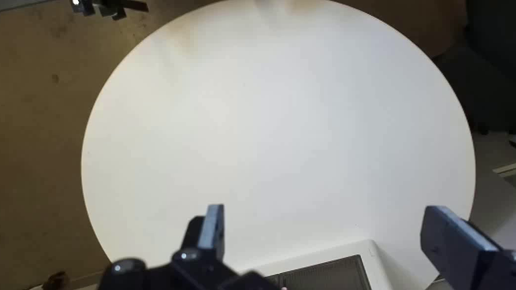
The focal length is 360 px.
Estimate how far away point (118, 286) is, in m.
0.099
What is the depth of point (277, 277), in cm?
86.1
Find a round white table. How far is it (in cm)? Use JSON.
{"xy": [277, 127], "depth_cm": 78.2}
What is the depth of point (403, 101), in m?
0.741
